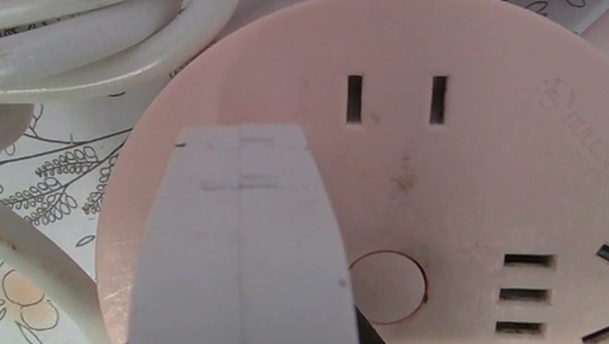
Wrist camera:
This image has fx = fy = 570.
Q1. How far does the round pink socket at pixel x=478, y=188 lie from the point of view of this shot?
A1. 93 millimetres.

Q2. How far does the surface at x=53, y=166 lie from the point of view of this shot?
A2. 121 millimetres.

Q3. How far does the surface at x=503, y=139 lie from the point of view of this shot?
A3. 90 millimetres.

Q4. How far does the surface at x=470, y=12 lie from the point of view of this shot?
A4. 84 millimetres.

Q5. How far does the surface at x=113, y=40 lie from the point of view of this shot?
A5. 84 millimetres.

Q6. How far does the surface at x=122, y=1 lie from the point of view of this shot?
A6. 84 millimetres.

